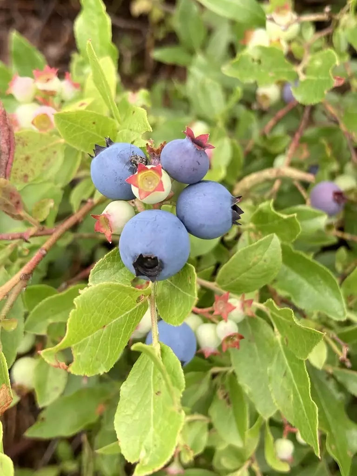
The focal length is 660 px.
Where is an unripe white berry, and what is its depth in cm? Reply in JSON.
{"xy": [118, 214], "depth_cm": 9.9}
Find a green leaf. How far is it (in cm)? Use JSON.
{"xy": [294, 393], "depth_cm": 11.0}
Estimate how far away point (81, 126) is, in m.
0.111
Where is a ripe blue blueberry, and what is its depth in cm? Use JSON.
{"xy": [154, 245], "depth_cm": 8.8}
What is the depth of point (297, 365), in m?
0.111
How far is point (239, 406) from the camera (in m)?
0.129
